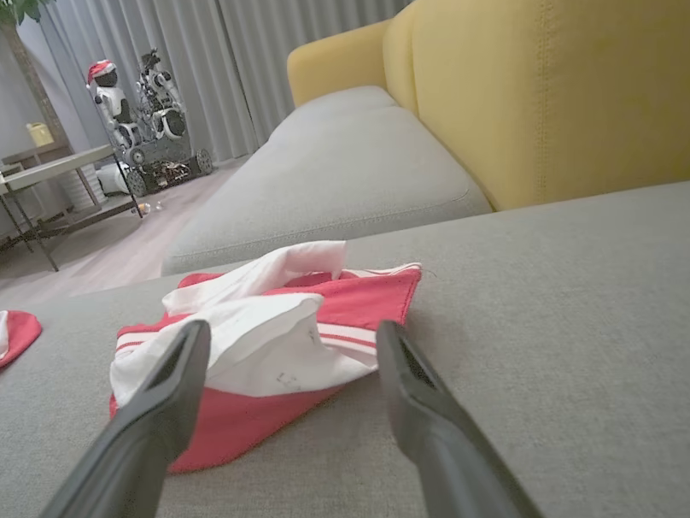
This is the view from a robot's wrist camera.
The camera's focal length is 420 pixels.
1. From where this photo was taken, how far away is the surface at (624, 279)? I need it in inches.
Approximately 11.7 inches
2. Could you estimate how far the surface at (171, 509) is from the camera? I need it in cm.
Approximately 19.4 centimetres
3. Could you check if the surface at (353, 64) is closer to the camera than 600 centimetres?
Yes
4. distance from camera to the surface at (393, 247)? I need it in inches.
Approximately 16.6 inches
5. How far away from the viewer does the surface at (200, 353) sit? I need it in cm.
Approximately 9.3 centimetres
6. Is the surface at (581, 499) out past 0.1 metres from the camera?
Yes
